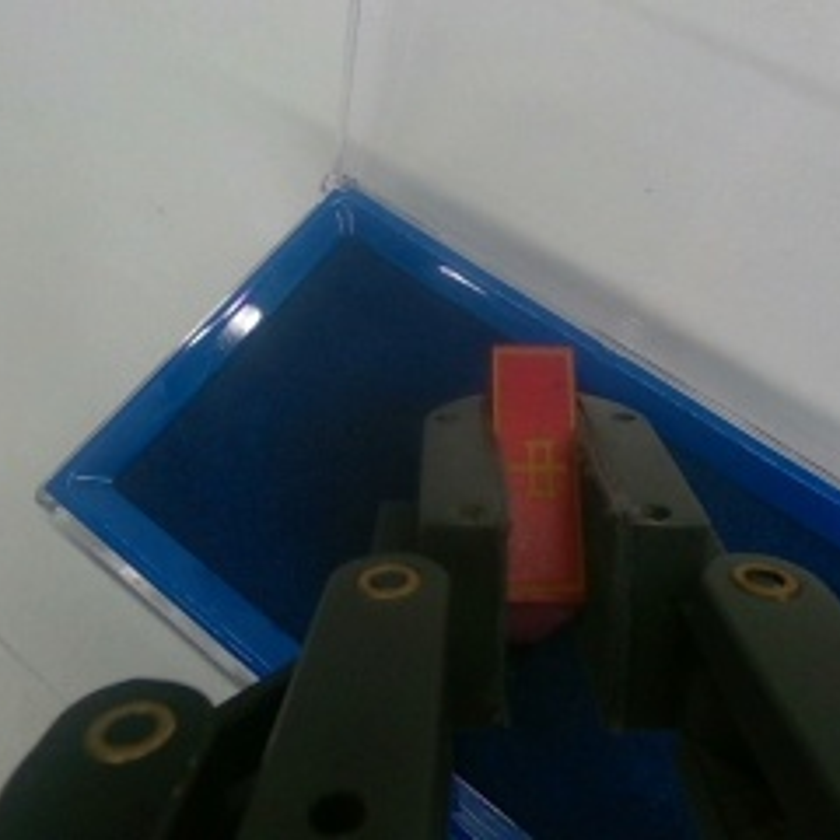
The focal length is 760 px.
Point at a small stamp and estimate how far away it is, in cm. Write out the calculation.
Position in the image: (533, 467)
Edges: (529, 347), (549, 626)
Span in pixels = sqrt((549 - 529)^2 + (626 - 347)^2) = 280 px
Real span ≈ 3.7 cm
Depth = focal length * real span / span in pixels = 760 * 3.7 / 280 = 10.0 cm
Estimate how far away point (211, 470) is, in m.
0.14
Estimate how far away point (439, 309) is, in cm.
14.7
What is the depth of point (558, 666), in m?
0.11
